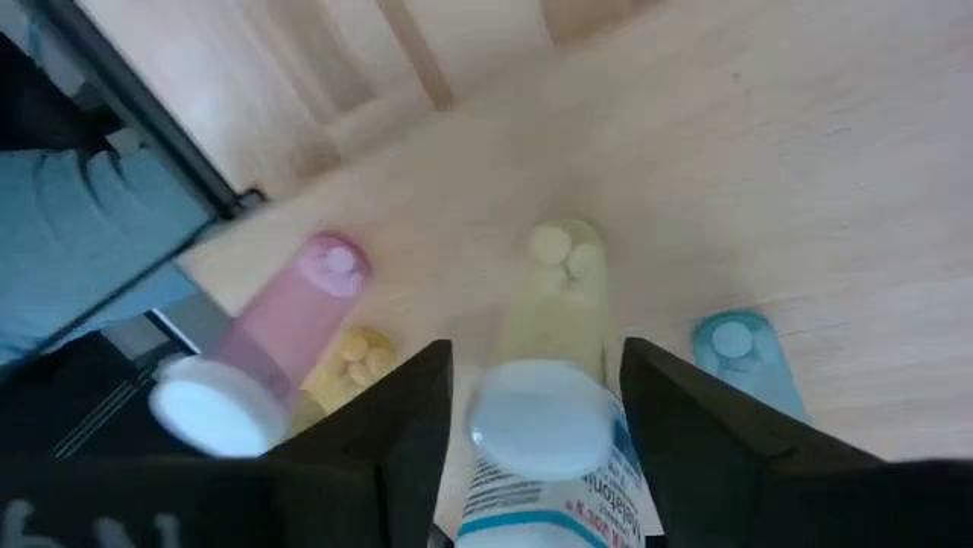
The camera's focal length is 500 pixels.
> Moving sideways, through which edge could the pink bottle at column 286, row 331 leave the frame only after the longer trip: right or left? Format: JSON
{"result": "right"}
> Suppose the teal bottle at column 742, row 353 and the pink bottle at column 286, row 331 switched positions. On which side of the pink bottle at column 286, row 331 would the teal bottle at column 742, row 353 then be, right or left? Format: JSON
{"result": "left"}
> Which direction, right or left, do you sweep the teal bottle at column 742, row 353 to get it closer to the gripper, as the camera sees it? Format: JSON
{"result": "left"}
